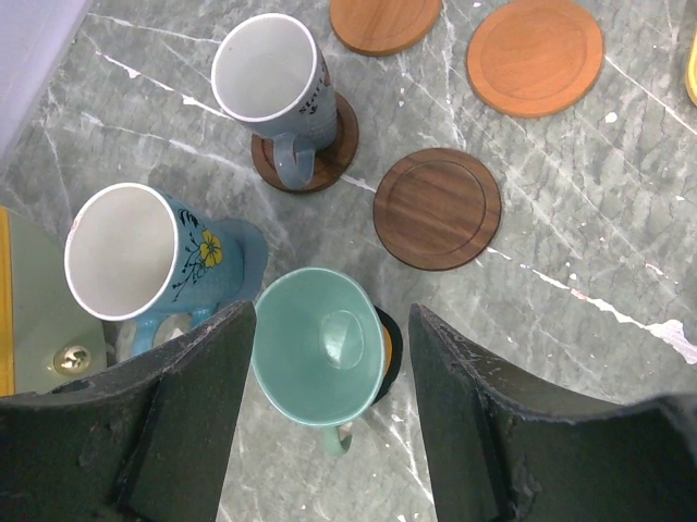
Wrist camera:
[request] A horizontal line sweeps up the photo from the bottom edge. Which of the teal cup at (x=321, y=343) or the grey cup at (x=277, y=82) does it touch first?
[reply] the teal cup
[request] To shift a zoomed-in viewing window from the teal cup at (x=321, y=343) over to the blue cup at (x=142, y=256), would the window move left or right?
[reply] left
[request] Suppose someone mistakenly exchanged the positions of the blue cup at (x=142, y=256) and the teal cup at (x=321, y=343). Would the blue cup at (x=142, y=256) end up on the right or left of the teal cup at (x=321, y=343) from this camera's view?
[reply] right
